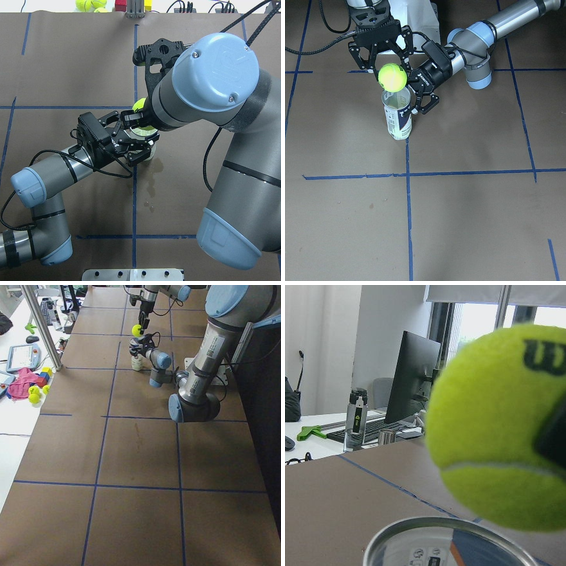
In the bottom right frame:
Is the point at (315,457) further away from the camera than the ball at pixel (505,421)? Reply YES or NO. YES
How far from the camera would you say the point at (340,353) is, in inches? Roughly 93.5 in
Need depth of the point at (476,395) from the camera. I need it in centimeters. Roughly 8.4 cm
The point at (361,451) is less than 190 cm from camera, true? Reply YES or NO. YES
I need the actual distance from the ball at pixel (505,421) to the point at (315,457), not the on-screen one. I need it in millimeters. Roughly 1002 mm
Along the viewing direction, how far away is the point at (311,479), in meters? Roughly 0.623 m
